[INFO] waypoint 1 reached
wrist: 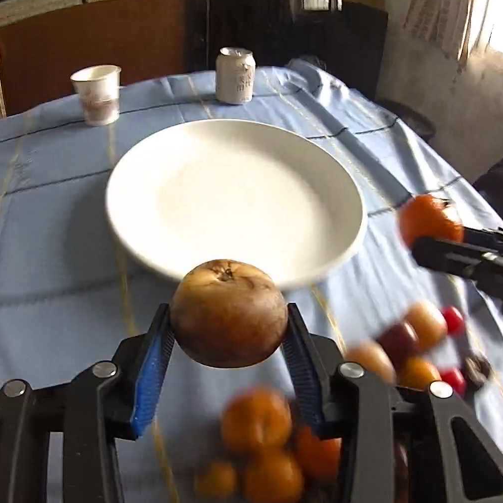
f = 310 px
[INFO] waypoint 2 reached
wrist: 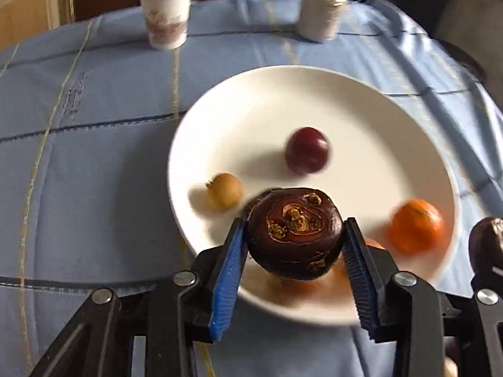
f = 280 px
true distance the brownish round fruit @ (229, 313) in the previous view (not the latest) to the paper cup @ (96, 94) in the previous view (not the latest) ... 0.424 m
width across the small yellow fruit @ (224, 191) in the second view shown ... 0.027 m
